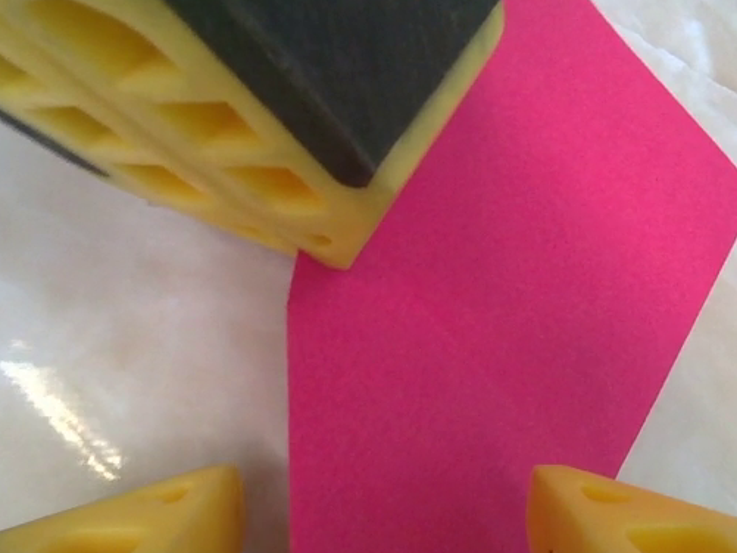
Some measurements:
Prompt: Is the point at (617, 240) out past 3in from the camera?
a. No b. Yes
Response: b

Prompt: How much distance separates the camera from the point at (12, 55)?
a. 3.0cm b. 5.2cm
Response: b

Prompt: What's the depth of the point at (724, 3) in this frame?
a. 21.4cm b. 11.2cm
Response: a

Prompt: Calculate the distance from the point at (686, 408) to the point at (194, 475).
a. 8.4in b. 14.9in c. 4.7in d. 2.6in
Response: c

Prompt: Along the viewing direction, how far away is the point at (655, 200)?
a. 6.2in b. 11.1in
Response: a

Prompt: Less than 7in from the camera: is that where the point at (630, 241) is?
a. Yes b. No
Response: a

